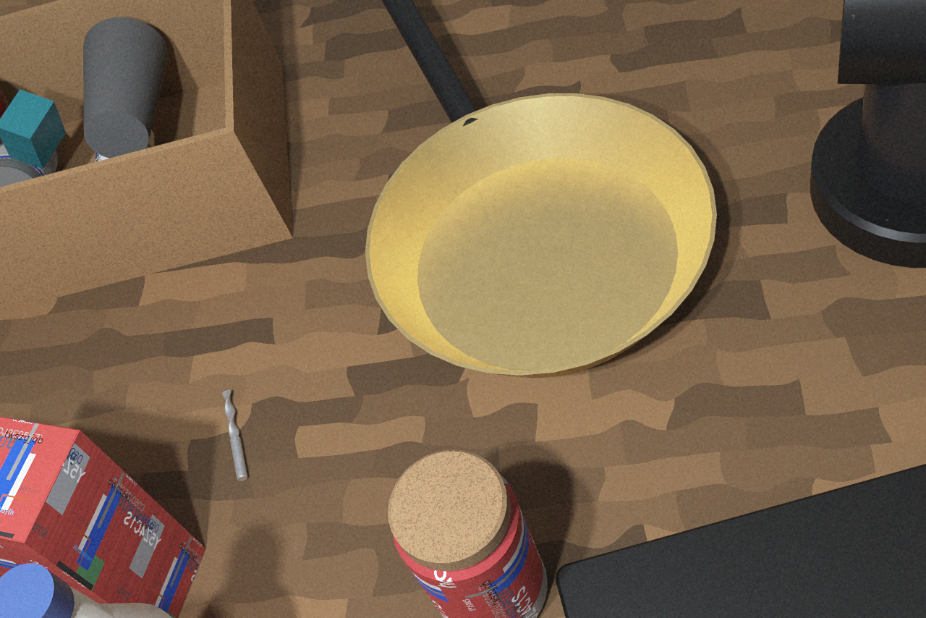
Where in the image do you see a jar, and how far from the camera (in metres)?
(466, 538), 0.541 metres

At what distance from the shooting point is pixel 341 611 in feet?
2.19

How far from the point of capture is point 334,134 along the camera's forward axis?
90.0cm

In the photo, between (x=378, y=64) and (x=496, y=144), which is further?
(x=378, y=64)

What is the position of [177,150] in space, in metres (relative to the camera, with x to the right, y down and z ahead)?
(-0.196, -0.109, 0.757)

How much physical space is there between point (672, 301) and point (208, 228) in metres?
0.35

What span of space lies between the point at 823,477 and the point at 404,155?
40.5 cm

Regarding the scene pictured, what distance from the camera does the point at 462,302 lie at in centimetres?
77.3

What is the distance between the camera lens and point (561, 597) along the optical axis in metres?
0.63

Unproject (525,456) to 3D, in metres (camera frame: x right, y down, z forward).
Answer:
(0.040, 0.094, 0.700)

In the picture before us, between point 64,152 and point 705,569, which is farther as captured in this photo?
point 64,152

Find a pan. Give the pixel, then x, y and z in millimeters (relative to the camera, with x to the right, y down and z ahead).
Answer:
[536, 226], at (53, -59, 797)

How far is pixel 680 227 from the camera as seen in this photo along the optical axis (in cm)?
76.2

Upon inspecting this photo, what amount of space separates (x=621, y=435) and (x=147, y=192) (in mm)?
374

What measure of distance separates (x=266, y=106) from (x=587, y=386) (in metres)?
0.35

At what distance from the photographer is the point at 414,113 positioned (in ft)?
2.93

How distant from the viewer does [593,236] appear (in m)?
0.78

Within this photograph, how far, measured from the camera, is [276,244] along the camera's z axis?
846 mm

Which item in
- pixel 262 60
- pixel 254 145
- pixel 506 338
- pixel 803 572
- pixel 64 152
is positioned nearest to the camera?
pixel 803 572
